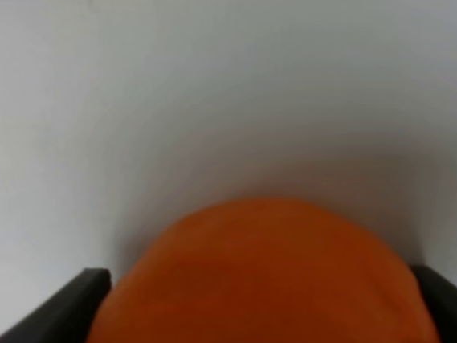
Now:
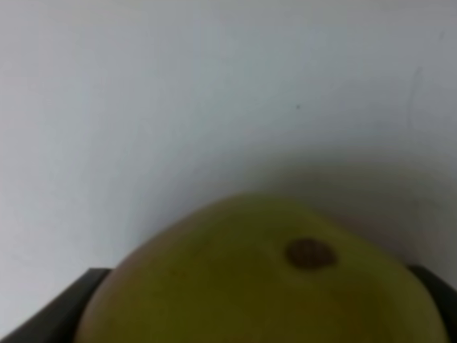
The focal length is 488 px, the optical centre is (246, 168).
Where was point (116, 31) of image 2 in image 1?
out of view
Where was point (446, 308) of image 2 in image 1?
on the gripper
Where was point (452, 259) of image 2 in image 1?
out of view
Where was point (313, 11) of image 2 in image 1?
out of view
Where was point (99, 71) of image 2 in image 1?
out of view
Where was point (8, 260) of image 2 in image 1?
out of view
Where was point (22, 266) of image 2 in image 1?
out of view
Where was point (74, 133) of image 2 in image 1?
out of view
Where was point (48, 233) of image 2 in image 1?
out of view
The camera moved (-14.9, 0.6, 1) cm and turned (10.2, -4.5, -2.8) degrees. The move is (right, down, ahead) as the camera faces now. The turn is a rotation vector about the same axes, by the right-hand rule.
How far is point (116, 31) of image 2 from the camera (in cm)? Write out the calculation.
Match in image 1: out of view, so can't triangulate
Estimated depth ≈ 12.5 cm
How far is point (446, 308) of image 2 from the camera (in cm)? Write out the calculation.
Match in image 1: it moves with the camera, so can't triangulate
Estimated depth ≈ 9.2 cm
